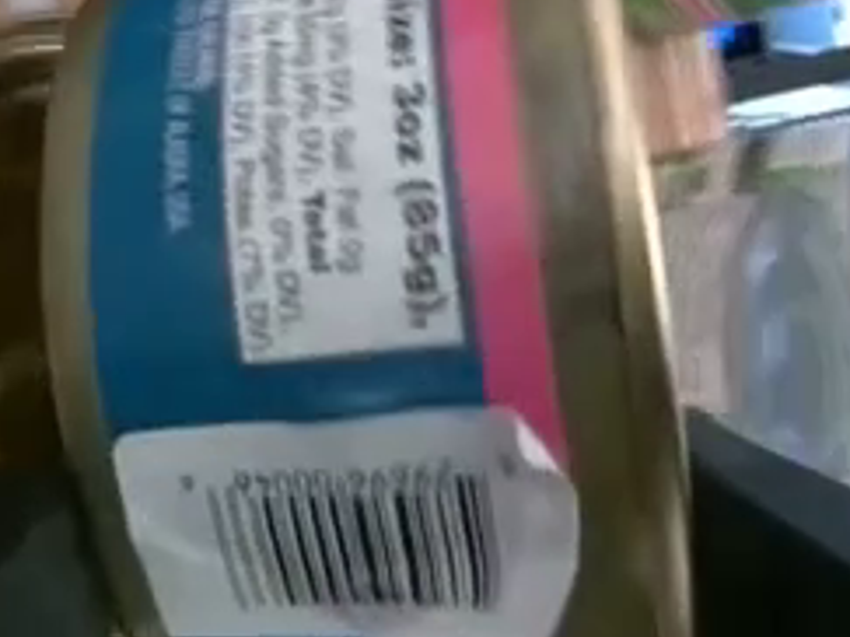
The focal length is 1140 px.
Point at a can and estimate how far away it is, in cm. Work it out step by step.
Pixel: (386, 29)
Endpoints: (54, 361), (658, 286)
Size in pixels = sqrt((658 - 54)^2 + (361 - 286)^2) = 609 px
Physical size ≈ 4.3 cm
Distance from the camera = focal length * physical size / size in pixels = 1140 * 4.3 / 609 = 8.0 cm
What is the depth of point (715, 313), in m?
0.249
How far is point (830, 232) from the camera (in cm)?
27.7
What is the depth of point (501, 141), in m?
0.075
